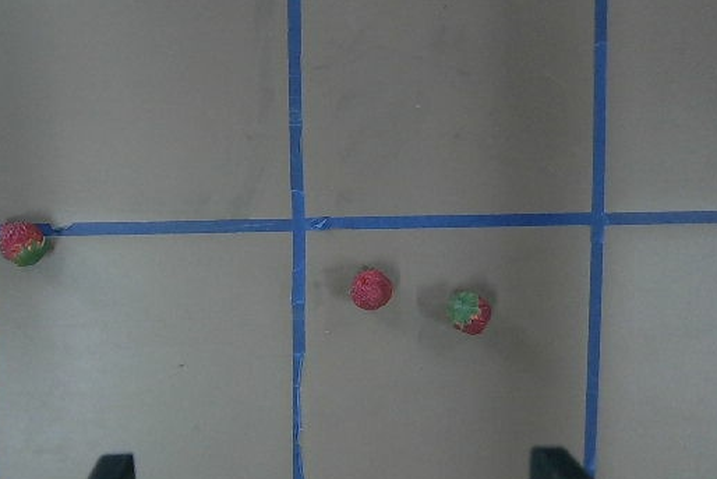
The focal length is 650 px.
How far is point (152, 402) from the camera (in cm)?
50.8
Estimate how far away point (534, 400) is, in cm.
51.9
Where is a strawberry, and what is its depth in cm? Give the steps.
Position in the image: (24, 245)
Edge pixels: (24, 222), (24, 266)
Span in pixels = 266 − 222 = 44 px
Physical span ≈ 3.2 cm
Depth = focal length × physical span / span in pixels = 650 × 3.2 / 44 = 47.3 cm
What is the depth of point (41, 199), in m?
0.49
